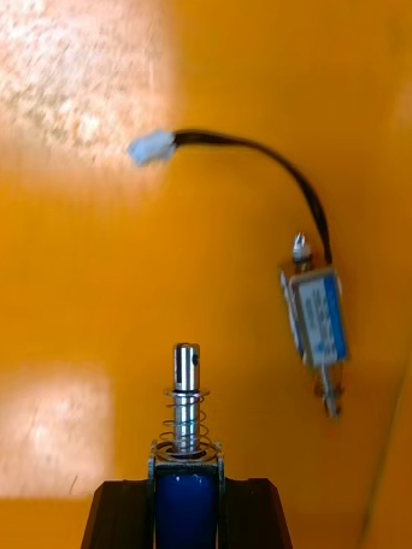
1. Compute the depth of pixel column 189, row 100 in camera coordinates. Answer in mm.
132 mm
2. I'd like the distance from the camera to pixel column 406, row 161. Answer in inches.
5.5 in
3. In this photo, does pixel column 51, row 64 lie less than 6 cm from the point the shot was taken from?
no
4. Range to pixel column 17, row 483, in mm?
165 mm
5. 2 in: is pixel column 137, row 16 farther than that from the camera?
yes
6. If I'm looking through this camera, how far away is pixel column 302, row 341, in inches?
5.5 in
